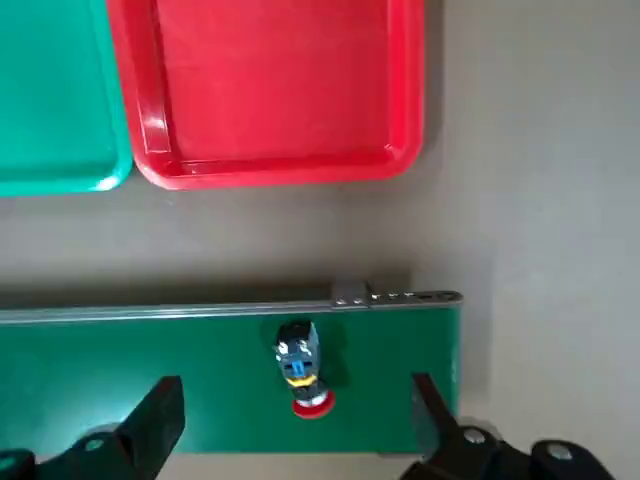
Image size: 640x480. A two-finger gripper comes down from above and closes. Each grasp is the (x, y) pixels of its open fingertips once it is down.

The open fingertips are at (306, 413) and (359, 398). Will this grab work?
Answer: No

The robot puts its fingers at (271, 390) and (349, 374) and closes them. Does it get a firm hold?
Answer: Yes

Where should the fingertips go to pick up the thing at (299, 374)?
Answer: [[279, 370], [334, 359]]

